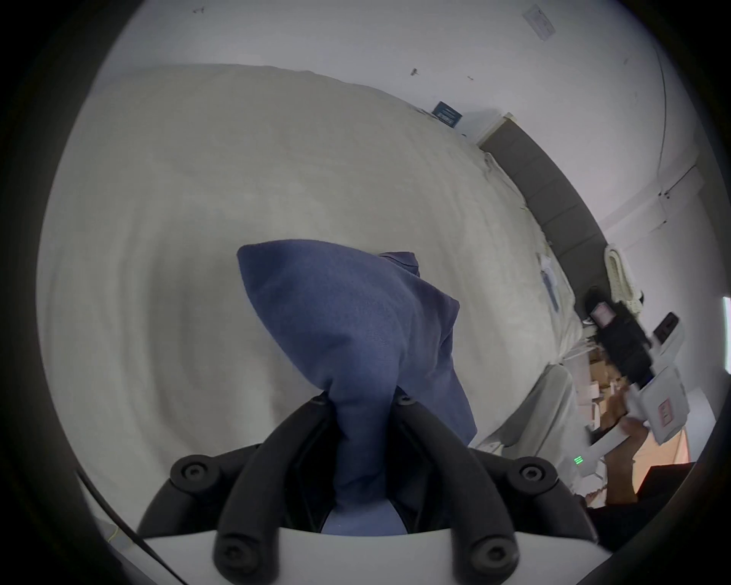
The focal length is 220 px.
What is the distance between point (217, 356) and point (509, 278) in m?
0.558

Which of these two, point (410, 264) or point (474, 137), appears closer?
point (410, 264)

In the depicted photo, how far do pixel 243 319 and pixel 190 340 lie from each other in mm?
52

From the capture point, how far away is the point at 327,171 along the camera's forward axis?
0.281m

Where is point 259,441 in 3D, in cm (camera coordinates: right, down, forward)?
(-8.7, 12.1, 13.5)

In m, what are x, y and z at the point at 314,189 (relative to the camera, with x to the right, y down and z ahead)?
(-0.068, -0.135, 0.256)

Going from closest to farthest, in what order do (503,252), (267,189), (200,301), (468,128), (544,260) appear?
(200,301) < (267,189) < (503,252) < (544,260) < (468,128)

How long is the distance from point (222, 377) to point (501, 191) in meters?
1.026

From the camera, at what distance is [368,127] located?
412 millimetres

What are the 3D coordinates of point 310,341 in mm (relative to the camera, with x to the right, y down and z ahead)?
(-28, 24, 104)

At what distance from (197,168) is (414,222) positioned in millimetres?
326

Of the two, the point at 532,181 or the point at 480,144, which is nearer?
the point at 532,181

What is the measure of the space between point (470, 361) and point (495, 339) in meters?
0.093

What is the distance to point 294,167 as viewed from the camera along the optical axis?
0.837 feet

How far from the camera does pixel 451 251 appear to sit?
1.153ft

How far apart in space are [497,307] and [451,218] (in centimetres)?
19.8

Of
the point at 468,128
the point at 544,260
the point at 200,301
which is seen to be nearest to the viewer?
the point at 200,301

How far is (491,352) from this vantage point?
0.314 m

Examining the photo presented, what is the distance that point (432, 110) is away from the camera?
2.752 feet

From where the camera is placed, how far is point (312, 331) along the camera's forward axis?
0.342 feet

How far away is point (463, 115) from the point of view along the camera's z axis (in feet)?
2.851

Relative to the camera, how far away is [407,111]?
2.179 feet

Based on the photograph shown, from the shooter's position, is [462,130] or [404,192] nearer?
[404,192]
